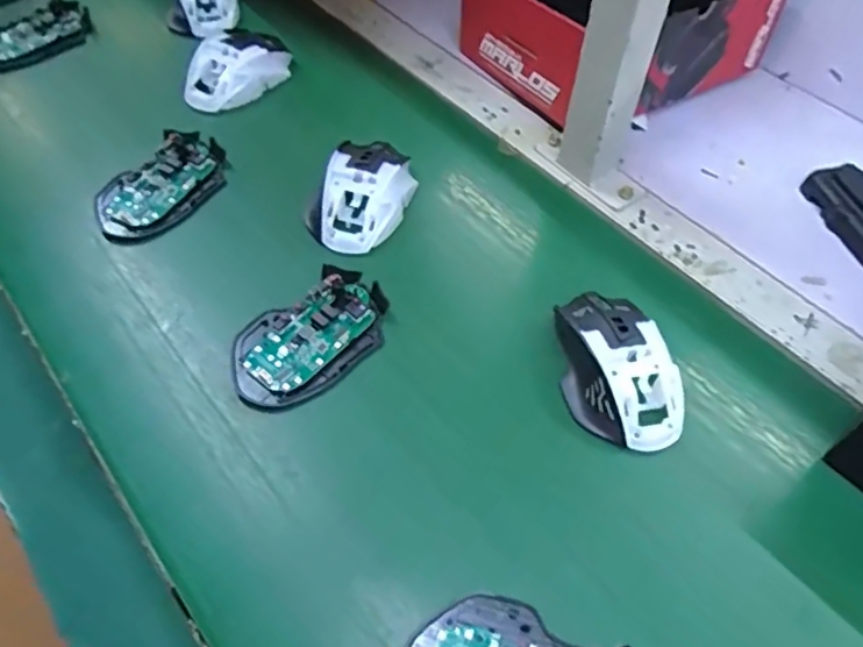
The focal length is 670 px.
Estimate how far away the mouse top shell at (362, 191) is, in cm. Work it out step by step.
Opposite edges: (367, 143), (367, 253)
True span ≈ 8.5 cm
Span in the image = 253 - 143 = 110 px
Depth = focal length × true span / span in the image = 670 × 8.5 / 110 = 51.8 cm
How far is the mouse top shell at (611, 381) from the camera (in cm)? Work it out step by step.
Opposite edges: (619, 297), (619, 446)
True span ≈ 9.7 cm
Span in the image = 446 - 297 = 149 px
Depth = focal length × true span / span in the image = 670 × 9.7 / 149 = 43.6 cm
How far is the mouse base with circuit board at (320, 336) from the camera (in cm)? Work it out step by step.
Opposite edges: (237, 395), (379, 283)
True span ≈ 12.1 cm
Span in the image = √((379 - 237)² + (395 - 283)²) = 181 px
Depth = focal length × true span / span in the image = 670 × 12.1 / 181 = 44.8 cm
